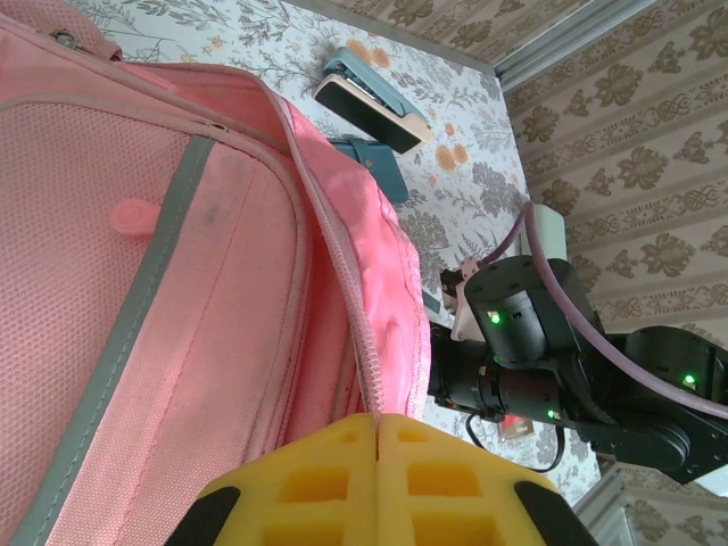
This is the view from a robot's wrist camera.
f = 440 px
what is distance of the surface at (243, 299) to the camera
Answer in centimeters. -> Roughly 17 centimeters
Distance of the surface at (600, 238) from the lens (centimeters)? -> Roughly 74 centimeters
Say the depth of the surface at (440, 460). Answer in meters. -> Roughly 0.07 meters
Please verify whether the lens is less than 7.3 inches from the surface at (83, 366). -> Yes
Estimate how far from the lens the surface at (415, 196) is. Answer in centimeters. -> Roughly 57 centimeters
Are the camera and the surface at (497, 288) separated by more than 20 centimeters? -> Yes
